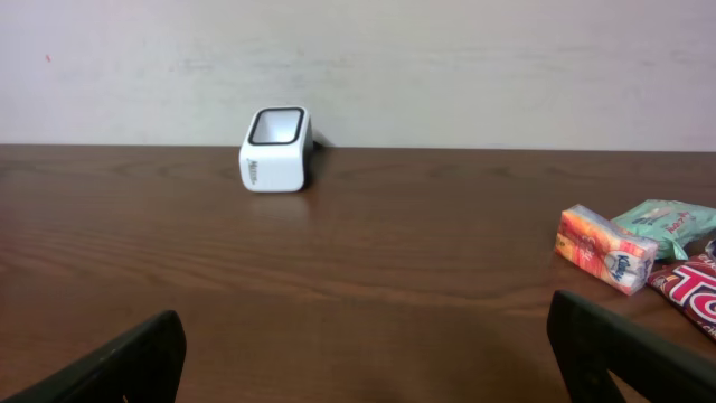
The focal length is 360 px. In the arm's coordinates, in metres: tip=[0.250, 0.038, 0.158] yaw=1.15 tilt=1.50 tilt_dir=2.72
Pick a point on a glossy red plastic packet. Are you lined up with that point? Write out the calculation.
Glossy red plastic packet: at (685, 281)
Spot straight below the gripper: below the image
Offset right in the image ≈ 0.262 m
Offset up in the image ≈ 0.161 m
Image right, in the arm's axes = (cos(yaw), sin(yaw)) = (cos(1.15), sin(1.15)) = (0.408, 0.913)
Image up, in the arm's axes = (-sin(yaw), cos(yaw)) = (-0.913, 0.408)
Move = offset right × image right + offset up × image up = 0.262 × (0.408, 0.913) + 0.161 × (-0.913, 0.408) = (-0.040, 0.305) m
Goal = tip + move = (0.250, 0.038) + (-0.040, 0.305) = (0.210, 0.343) m
Length of the move = √((-0.040)² + 0.305²) = 0.308 m
Lined up (within 0.02 m)? 0.308 ≥ 0.02, so no
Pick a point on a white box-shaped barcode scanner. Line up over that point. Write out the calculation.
White box-shaped barcode scanner: at (274, 155)
Spot straight below the gripper: below the image
Offset right in the image ≈ -0.109 m
Offset up in the image ≈ 0.365 m
Image right, in the arm's axes = (cos(yaw), sin(yaw)) = (cos(1.15), sin(1.15)) = (0.408, 0.913)
Image up, in the arm's axes = (-sin(yaw), cos(yaw)) = (-0.913, 0.408)
Move = offset right × image right + offset up × image up = -0.109 × (0.408, 0.913) + 0.365 × (-0.913, 0.408) = (-0.378, 0.049) m
Goal = tip + move = (0.250, 0.038) + (-0.378, 0.049) = (-0.128, 0.087) m
Length of the move = √((-0.378)² + 0.049²) = 0.381 m
Already lined up (within 0.02 m)? 0.381 ≥ 0.02, so no
